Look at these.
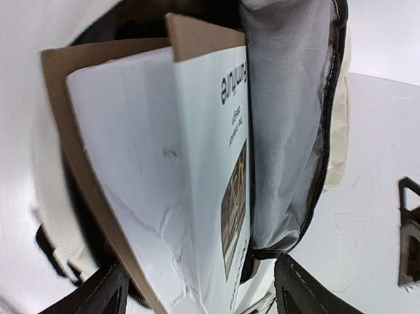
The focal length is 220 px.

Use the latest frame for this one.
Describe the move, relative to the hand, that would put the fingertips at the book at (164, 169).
left: 1.2 cm; up: 5.6 cm; back: 0.8 cm
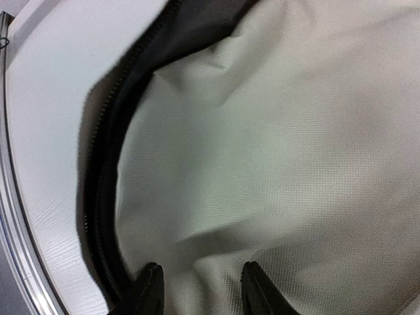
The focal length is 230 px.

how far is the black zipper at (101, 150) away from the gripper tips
17.4 cm
